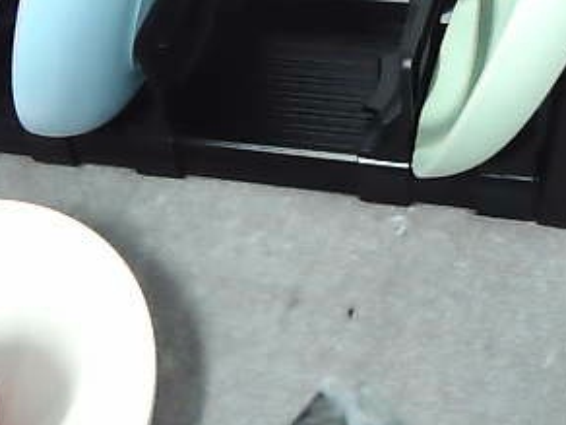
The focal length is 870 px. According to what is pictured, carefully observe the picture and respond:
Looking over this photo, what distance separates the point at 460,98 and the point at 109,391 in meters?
0.191

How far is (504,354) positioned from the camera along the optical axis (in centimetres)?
32.6

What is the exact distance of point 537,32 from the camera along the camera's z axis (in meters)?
0.243

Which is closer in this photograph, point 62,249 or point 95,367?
point 95,367

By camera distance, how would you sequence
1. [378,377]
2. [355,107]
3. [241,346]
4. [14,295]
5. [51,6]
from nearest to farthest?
[51,6] < [378,377] < [241,346] < [14,295] < [355,107]

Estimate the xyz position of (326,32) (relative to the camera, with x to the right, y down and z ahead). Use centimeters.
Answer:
(2.3, -9.2, 45.0)

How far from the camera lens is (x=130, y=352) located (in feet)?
1.107

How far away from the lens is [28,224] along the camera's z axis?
382mm

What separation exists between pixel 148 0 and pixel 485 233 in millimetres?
167

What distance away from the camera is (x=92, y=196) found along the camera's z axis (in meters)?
0.422

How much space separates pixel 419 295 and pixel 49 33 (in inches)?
6.68

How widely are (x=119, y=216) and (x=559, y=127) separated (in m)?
0.204

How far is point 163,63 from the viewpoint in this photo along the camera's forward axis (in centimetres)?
38.0

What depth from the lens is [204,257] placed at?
1.266 ft

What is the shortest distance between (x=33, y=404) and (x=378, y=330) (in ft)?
0.454

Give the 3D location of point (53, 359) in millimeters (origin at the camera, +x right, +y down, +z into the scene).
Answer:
(-93, 60, 360)

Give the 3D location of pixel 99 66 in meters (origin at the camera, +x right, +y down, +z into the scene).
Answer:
(-0.068, -0.054, 0.333)

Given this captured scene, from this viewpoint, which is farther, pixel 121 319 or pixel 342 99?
pixel 342 99

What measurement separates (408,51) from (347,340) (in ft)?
0.380

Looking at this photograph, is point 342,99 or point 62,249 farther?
point 342,99

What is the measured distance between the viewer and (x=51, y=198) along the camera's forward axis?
427 millimetres

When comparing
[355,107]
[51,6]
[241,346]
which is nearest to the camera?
[51,6]

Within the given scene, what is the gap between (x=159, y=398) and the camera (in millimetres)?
347
